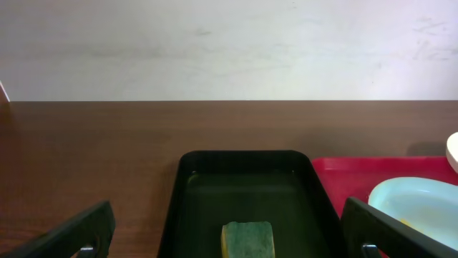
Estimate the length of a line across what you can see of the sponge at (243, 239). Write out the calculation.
Physical span ≈ 5.4 cm
Edge pixels: (221, 239), (273, 239)
Span in the image = 273 − 221 = 52 px
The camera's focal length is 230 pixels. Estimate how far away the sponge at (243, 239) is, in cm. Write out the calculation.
Distance = focal length × physical span ÷ span in the image = 230 × 5.4 ÷ 52 = 23.9 cm
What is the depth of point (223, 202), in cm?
32.0
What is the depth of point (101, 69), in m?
0.591
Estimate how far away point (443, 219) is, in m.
0.297
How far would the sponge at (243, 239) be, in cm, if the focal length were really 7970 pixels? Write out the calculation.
Distance = focal length × physical span ÷ span in the image = 7970 × 5.4 ÷ 52 = 827.7 cm
